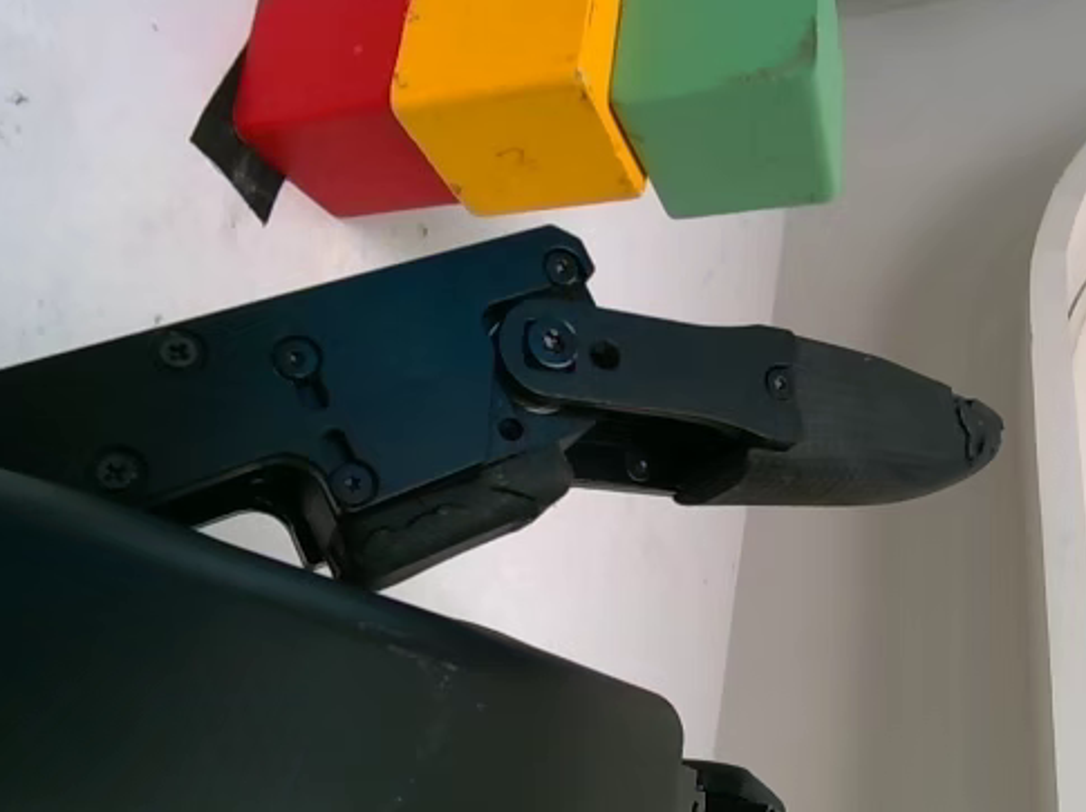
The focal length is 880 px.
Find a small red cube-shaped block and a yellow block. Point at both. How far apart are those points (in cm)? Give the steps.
Small red cube-shaped block: at (314, 97), depth: about 21.9 cm
Yellow block: at (509, 43), depth: about 20.2 cm
Offset in the image plane: about 5.1 cm
Depth offset = 21.9 - 20.2 = 1.7 cm
Distance = sqrt(offset in the image plane^2 + depth offset^2) = sqrt(5.1^2 + 1.7^2) = 5.4 cm
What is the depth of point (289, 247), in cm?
25.1
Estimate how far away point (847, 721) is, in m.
0.87
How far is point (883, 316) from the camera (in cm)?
109.2
